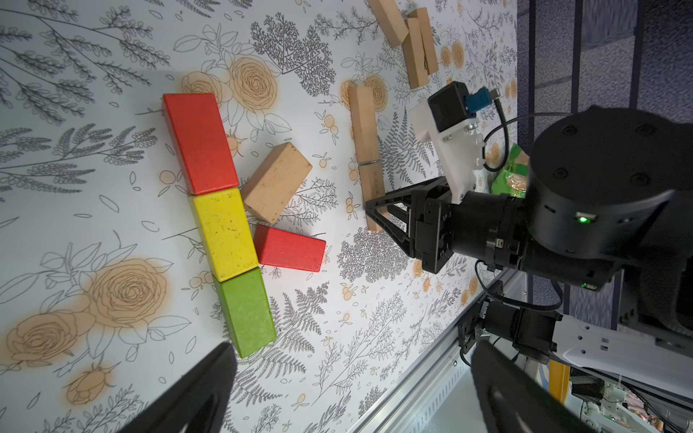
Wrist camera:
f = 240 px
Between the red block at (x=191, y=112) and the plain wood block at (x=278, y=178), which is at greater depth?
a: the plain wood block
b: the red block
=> a
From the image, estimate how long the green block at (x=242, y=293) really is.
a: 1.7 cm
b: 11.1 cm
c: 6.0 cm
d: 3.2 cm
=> c
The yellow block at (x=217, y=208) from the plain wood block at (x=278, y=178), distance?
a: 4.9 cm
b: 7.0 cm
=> a
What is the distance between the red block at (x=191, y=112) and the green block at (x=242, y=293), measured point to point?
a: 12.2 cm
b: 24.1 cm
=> a
